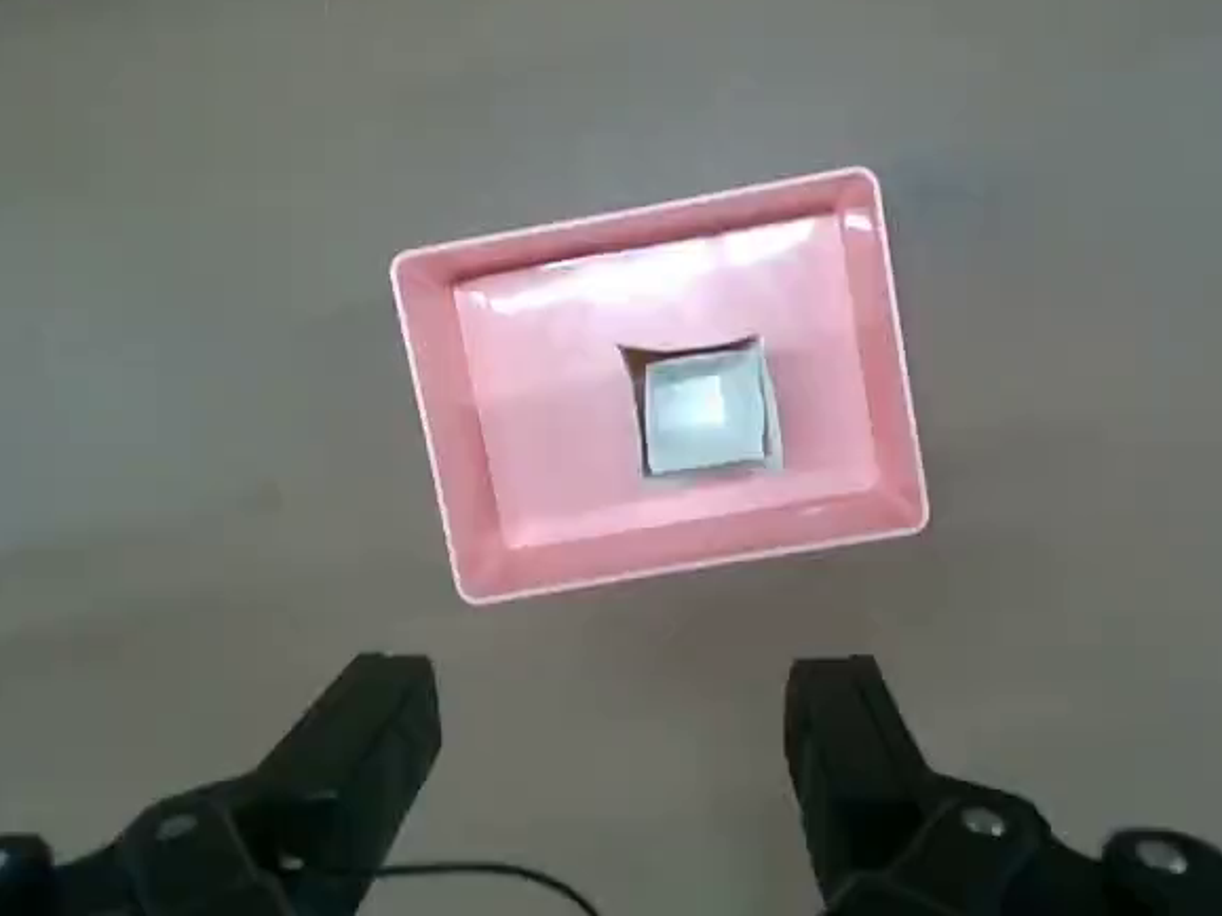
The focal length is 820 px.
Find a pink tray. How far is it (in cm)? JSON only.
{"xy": [520, 319], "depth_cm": 63.0}
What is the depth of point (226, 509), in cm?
65.7
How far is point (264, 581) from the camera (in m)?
0.662
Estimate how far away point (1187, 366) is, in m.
0.613
